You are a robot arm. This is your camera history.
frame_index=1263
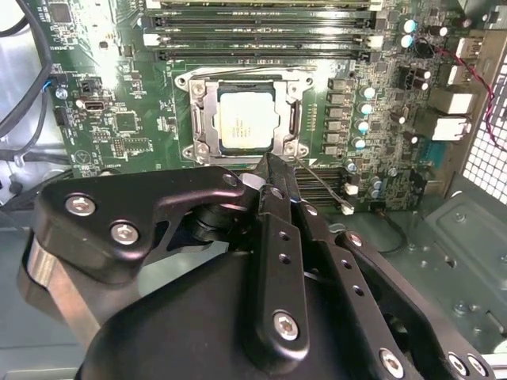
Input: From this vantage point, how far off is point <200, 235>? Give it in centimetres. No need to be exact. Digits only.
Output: 11
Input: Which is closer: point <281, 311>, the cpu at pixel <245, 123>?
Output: point <281, 311>
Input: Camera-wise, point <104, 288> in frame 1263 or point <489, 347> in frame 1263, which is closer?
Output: point <104, 288> in frame 1263
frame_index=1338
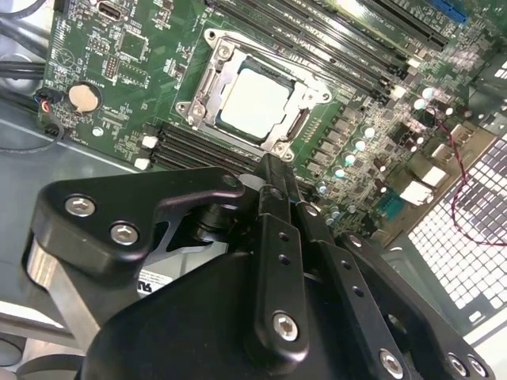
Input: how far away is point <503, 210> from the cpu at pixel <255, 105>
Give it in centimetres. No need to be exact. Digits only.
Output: 18
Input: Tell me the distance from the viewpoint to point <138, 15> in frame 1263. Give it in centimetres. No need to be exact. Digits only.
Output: 21
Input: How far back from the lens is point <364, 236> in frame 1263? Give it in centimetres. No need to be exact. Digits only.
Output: 27
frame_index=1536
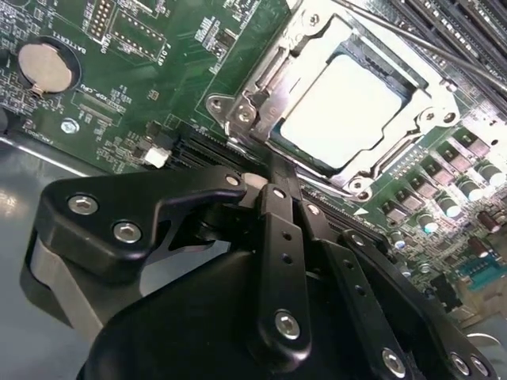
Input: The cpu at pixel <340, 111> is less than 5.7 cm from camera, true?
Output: nope
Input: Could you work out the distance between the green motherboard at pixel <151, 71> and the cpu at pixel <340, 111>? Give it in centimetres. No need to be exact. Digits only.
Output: 8
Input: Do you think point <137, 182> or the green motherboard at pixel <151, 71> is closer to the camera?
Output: point <137, 182>
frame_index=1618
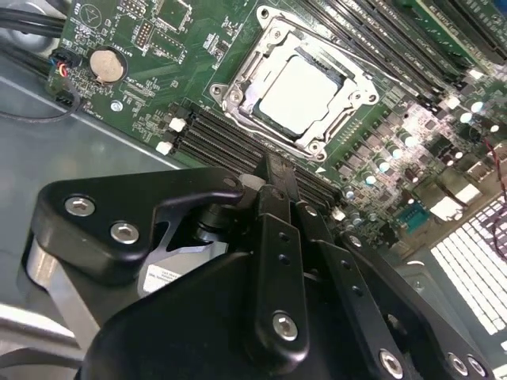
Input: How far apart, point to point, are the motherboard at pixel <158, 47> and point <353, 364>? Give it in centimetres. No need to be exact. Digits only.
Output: 20
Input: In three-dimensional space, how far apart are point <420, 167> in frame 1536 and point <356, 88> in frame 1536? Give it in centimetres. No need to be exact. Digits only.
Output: 7
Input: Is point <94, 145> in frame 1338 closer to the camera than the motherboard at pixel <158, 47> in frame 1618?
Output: nope
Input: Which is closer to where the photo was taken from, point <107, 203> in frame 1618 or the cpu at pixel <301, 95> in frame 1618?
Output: point <107, 203> in frame 1618
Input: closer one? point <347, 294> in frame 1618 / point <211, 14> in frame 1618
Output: point <347, 294> in frame 1618
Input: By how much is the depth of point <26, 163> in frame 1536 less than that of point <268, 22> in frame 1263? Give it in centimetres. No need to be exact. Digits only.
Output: 7
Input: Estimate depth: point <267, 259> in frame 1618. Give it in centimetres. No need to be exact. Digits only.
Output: 8
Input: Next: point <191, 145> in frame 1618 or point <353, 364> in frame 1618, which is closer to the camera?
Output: point <353, 364> in frame 1618
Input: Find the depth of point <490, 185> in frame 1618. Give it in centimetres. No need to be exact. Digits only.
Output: 24
